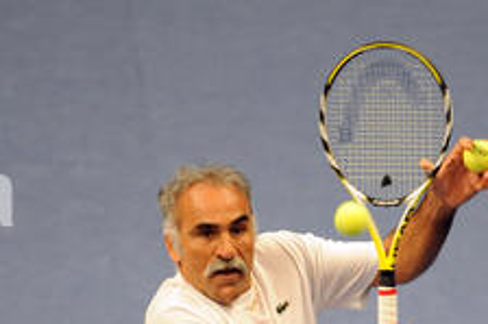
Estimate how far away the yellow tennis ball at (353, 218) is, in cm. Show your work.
Edges: (350, 200), (350, 237)
True size ~ 9.3 cm
Size in pixels = 237 - 200 = 37 px
Focal length ~ 3410 px
Depth = focal length * true size / size in pixels = 3410 * 9.3 / 37 = 857.1 cm
